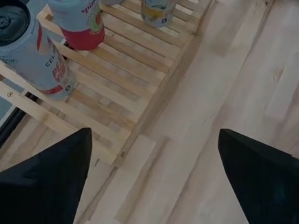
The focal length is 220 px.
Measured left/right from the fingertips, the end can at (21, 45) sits 123 millimetres left.
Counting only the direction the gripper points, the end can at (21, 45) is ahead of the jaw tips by 121 millimetres.
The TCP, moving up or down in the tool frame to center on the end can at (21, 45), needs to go 34 millimetres up.
